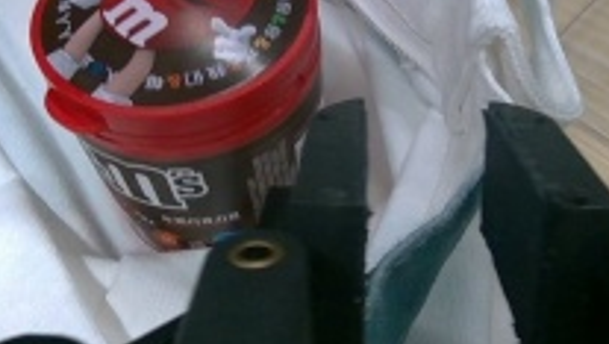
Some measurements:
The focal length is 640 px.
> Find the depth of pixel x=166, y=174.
5.9 in
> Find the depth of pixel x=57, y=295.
6.6 in
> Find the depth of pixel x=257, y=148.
5.8 in
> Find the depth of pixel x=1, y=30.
9.8 in
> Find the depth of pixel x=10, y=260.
6.9 in
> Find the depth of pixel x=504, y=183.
3.5 in
